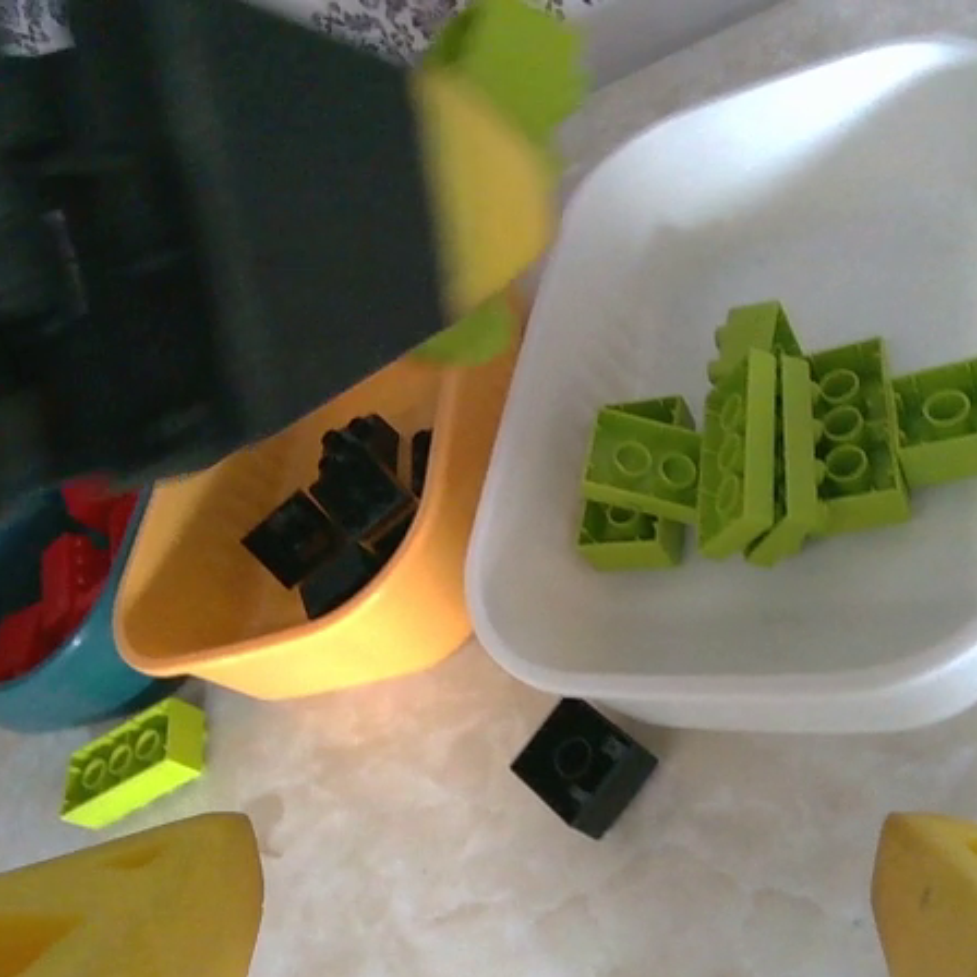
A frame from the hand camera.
**Question:** Putting the black lego near [583, 766] into the spot the loose lime lego near [129, 760] currently occupies means moving it which way in the image, left or right?
**Answer:** left

**Question:** Which horizontal direction in the camera image points from the black lego near [583, 766] toward the loose lime lego near [129, 760]: left or right?
**Answer:** left

**Question:** If the image is split into two equal columns numbered 0 and 1 from the right, which holds the orange container near [302, 631], column 0 or column 1?
**Answer:** column 1

